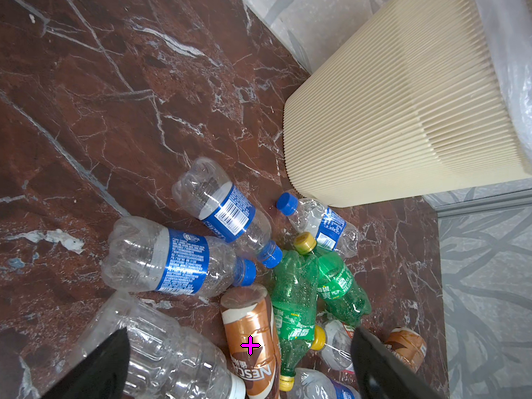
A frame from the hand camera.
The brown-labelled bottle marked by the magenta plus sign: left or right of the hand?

right

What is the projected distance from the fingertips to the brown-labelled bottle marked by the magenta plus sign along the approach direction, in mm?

100 mm

